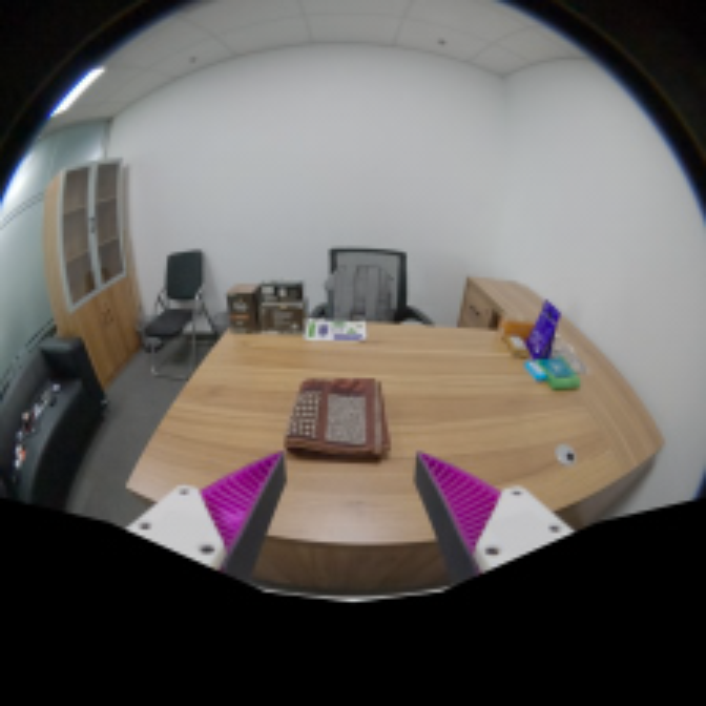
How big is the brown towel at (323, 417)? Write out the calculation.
Actual size ~ 17.5 cm
Endpoints: (291, 417), (382, 417)
Apparent size = 382 - 291 = 91 px
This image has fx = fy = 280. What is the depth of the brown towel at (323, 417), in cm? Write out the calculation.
Distance = focal length * actual size / apparent size = 280 * 17.5 / 91 = 53.8 cm
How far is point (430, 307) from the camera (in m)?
2.10
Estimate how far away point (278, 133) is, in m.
1.39
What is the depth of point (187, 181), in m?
1.49
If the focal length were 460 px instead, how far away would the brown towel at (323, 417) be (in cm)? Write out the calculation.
Distance = focal length * actual size / apparent size = 460 * 17.5 / 91 = 88.5 cm
